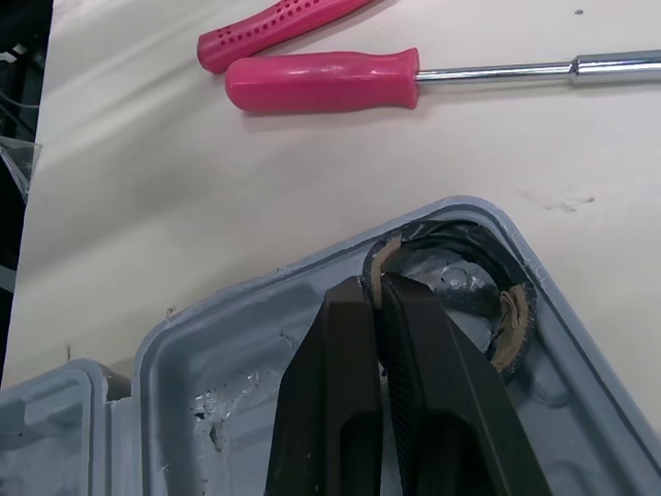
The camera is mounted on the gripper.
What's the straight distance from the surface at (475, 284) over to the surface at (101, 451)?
11.4 cm.
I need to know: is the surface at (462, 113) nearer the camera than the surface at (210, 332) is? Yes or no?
No.
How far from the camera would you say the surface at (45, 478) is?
13.7 cm.
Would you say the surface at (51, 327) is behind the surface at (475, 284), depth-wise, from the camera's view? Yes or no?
Yes.
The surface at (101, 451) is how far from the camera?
11.3 cm.
